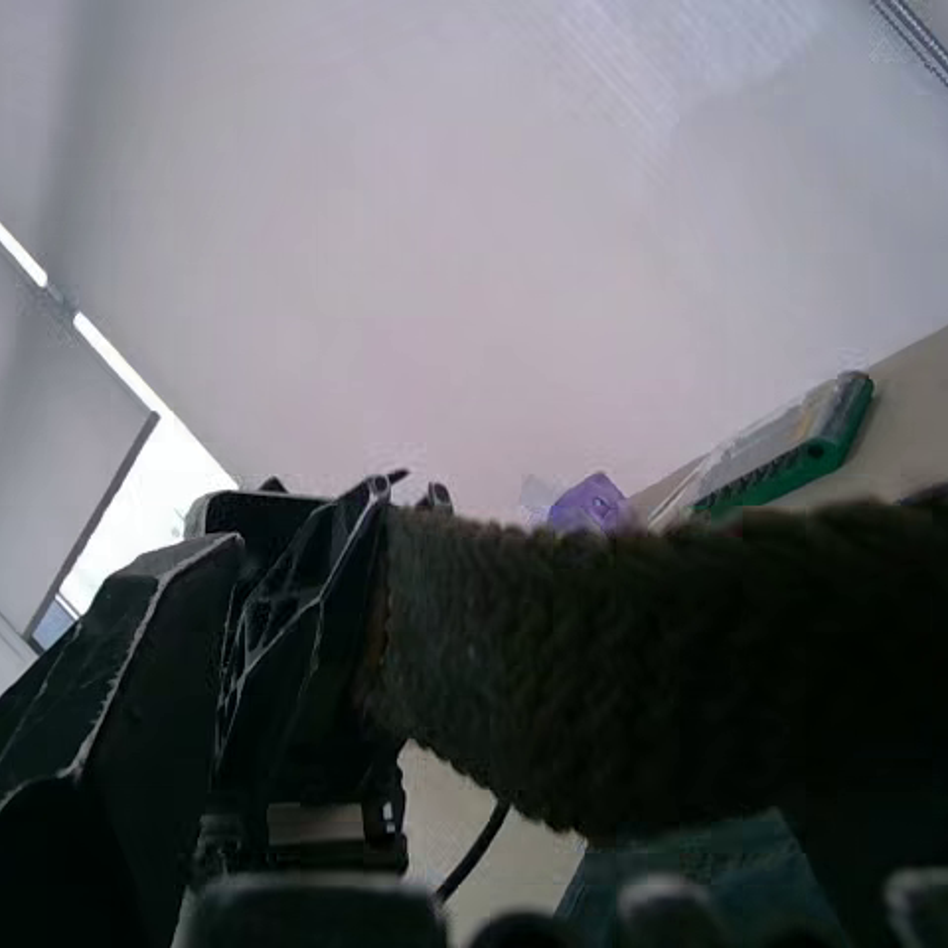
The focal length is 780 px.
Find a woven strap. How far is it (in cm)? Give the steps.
Location: (631, 682)
Opposite edges: (711, 527), (721, 815)
Apparent size = √((721 - 711)² + (815 - 527)²) = 288 px
Physical size ≈ 2.7 cm
Distance from the camera = focal length · physical size / apparent size = 780 · 2.7 / 288 = 7.3 cm
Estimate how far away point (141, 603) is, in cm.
7.4
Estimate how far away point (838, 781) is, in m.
0.063
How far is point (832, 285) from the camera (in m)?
0.827
